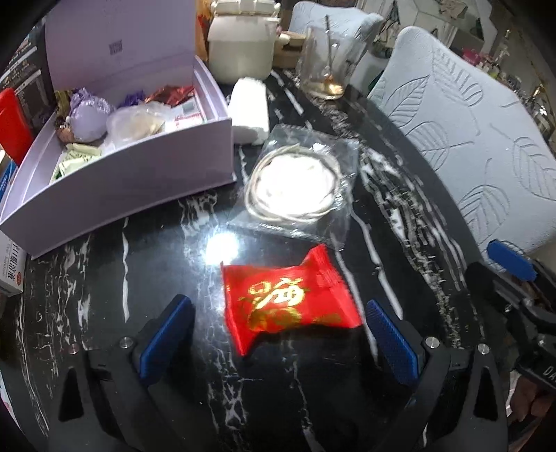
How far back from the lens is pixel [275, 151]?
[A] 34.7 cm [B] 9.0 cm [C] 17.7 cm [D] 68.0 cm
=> [C]
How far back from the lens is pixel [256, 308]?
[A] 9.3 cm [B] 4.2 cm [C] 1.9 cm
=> [A]
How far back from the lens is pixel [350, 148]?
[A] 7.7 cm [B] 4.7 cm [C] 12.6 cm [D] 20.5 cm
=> [D]
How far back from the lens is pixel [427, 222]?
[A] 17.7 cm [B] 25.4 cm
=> [A]
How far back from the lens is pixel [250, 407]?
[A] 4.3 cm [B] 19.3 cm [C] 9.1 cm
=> [C]
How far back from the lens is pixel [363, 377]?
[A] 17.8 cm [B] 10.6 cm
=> [B]
